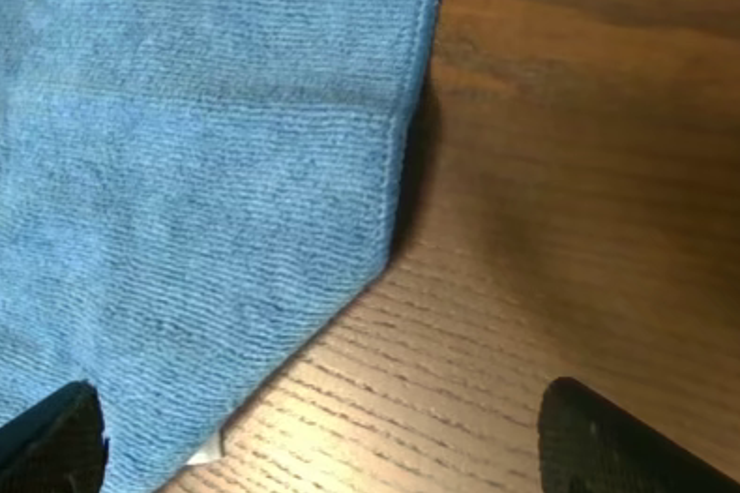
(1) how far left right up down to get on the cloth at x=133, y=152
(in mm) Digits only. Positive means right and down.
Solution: -57, -7
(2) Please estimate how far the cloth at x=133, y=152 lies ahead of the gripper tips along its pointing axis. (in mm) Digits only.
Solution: 109
